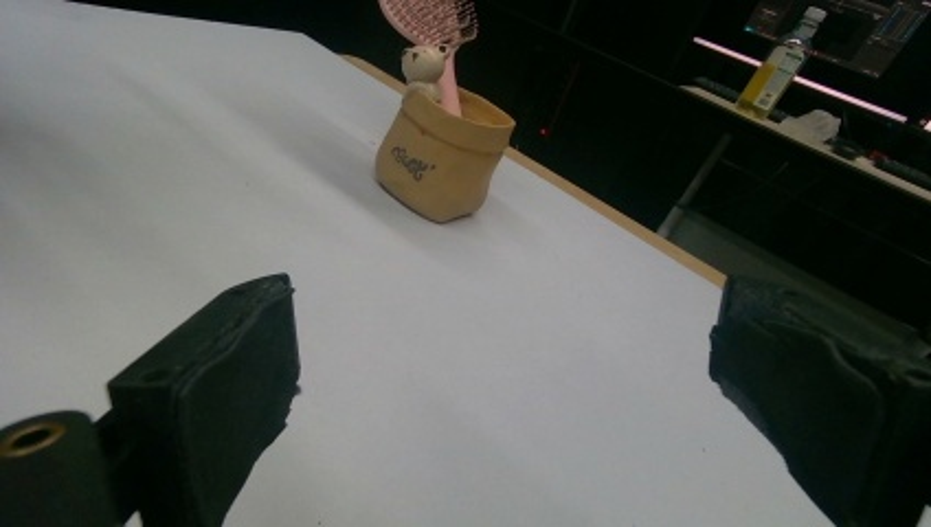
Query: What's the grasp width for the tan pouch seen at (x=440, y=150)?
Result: 7.6cm
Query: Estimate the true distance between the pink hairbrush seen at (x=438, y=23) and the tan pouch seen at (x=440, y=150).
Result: 10.6cm
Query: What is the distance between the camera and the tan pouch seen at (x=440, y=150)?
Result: 31.0cm
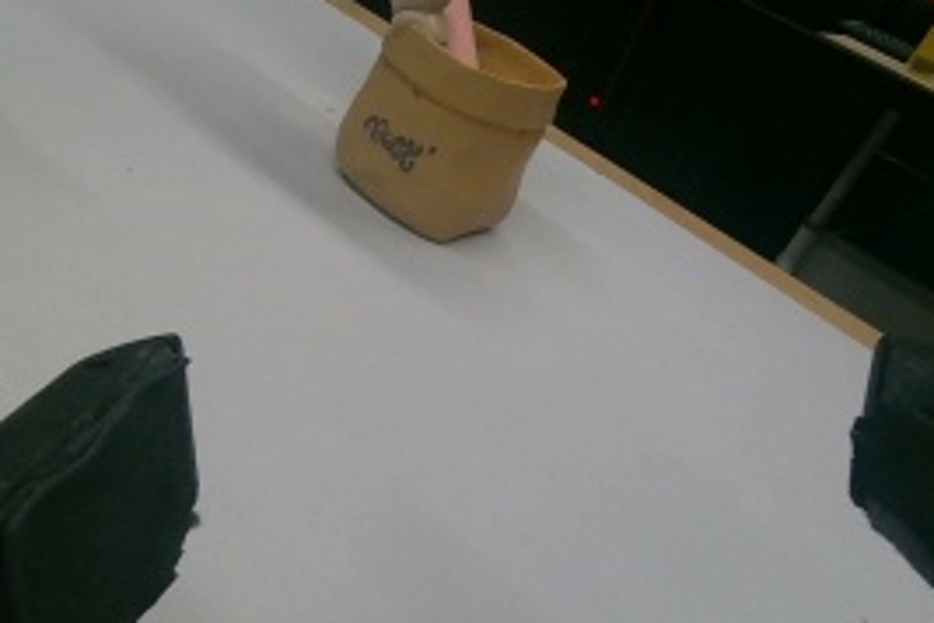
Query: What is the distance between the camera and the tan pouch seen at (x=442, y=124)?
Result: 30.5cm
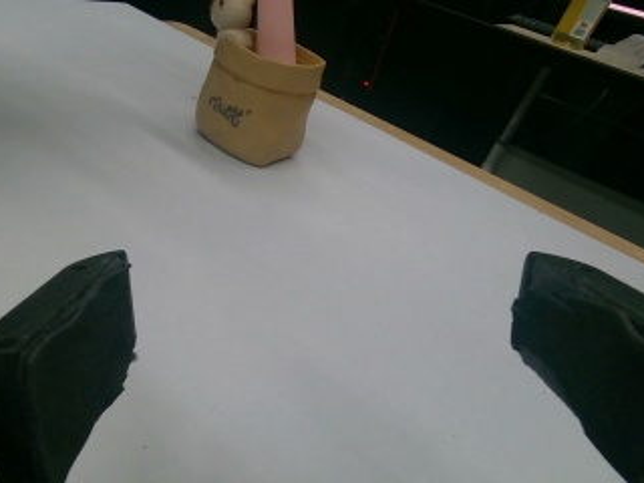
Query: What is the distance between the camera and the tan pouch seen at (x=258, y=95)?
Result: 29.3cm
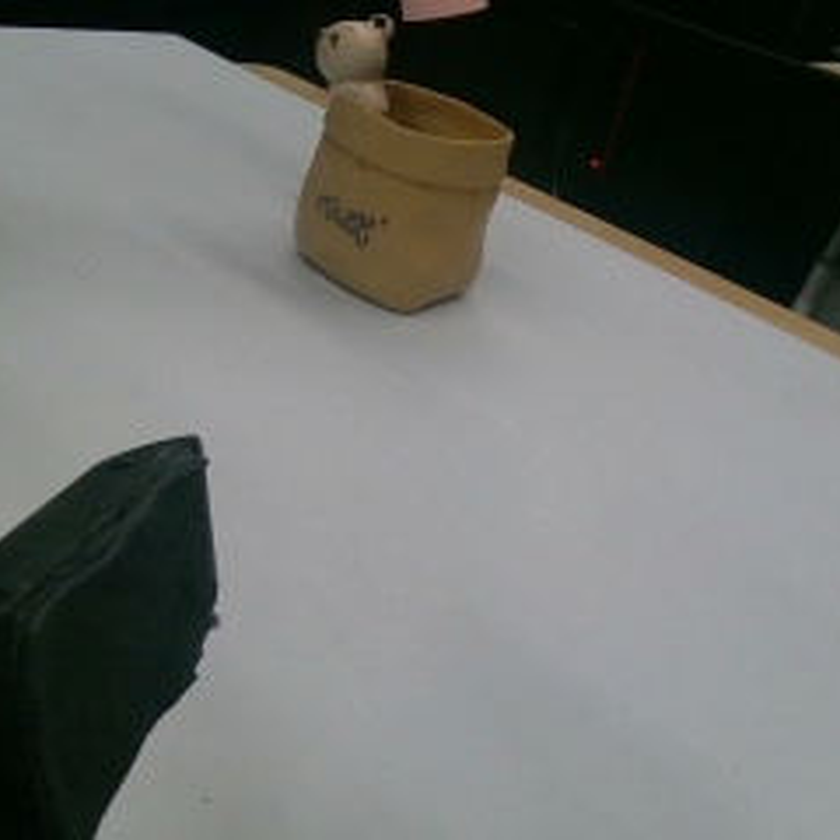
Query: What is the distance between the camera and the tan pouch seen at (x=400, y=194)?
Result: 30.0cm
